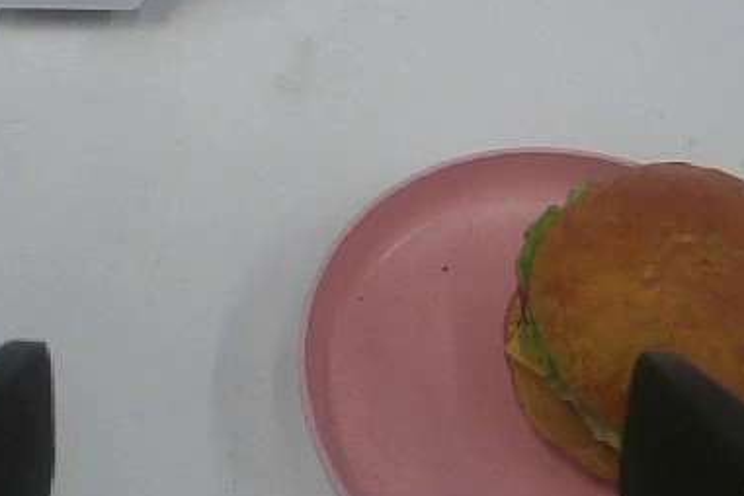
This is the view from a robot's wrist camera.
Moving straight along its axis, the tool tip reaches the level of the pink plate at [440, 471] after 0.19 m.
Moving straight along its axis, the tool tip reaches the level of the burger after 0.17 m.
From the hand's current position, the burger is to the right.
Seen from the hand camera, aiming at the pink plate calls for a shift down.
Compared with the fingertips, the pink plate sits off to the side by 0.04 m to the right.
